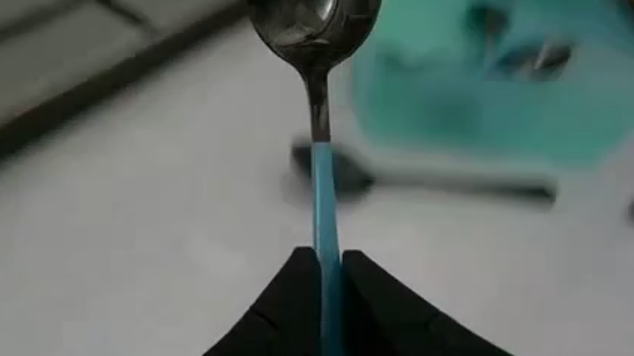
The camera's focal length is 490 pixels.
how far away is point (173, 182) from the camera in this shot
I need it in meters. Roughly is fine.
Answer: Approx. 0.28 m
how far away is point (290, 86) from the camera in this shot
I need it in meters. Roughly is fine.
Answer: Approx. 0.35 m
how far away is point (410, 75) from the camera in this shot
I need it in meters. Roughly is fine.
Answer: Approx. 0.28 m
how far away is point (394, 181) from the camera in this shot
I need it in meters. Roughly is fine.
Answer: Approx. 0.31 m
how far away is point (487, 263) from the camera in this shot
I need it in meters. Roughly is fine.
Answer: Approx. 0.28 m
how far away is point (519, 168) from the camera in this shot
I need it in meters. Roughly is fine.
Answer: Approx. 0.33 m
